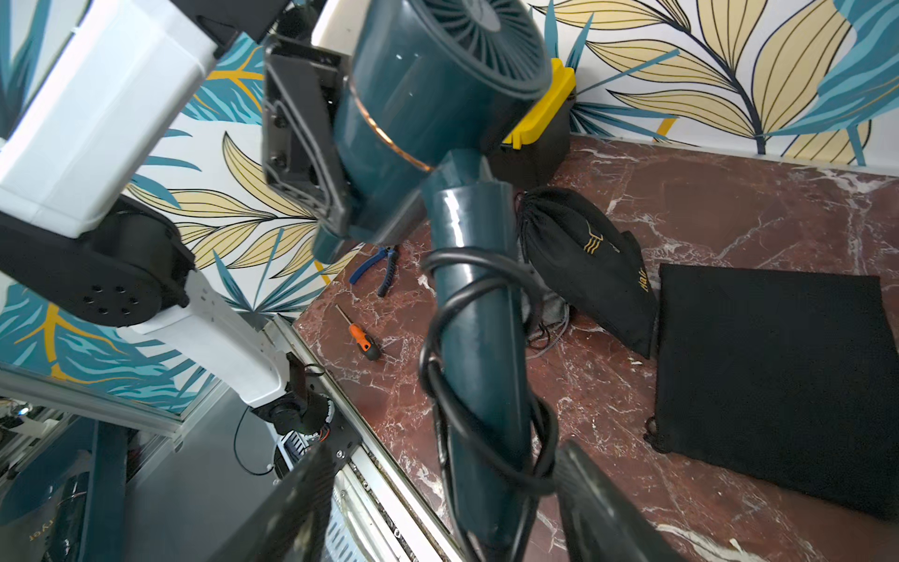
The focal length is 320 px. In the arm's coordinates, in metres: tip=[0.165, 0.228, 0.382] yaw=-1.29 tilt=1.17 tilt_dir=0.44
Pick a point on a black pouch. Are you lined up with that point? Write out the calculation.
Black pouch: pixel (585, 258)
Spot straight below the gripper: (464, 469)
Gap right in the image: about 0.098 m
Gap up in the image: about 0.245 m
Image right, in the arm's axes = (cos(yaw), sin(yaw)) = (cos(-1.29), sin(-1.29)) = (0.277, -0.961)
Image up, in the arm's axes = (-sin(yaw), cos(yaw)) = (0.961, 0.277)
Move = gap right * image right + gap up * image up = 0.098 * (0.277, -0.961) + 0.245 * (0.961, 0.277) = (0.263, -0.026) m
Target = tip + move = (0.165, 0.228) + (0.263, -0.026) = (0.428, 0.202) m
Distance to move = sqrt(0.263^2 + (-0.026)^2) = 0.264 m
Lined up (within 0.02 m)? 0.264 >= 0.02, so no
